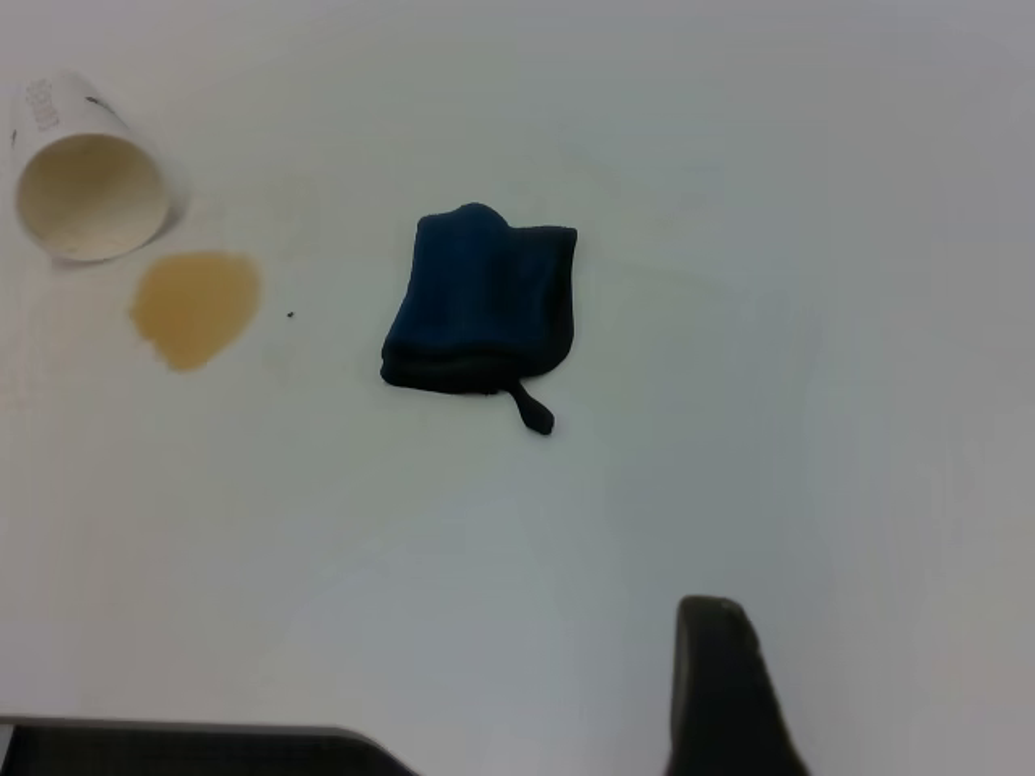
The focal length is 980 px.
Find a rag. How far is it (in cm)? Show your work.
Location: (484, 304)
Opposite edges: (406, 291), (573, 335)
Size in the image = √((573 − 406)² + (335 − 291)²) = 173 px
Physical size ≈ 10.2 cm
Distance = focal length × physical size / size in the image = 980 × 10.2 / 173 = 57.8 cm
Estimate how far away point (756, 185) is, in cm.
61.8
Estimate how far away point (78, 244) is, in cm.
62.3
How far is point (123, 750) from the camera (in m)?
0.460
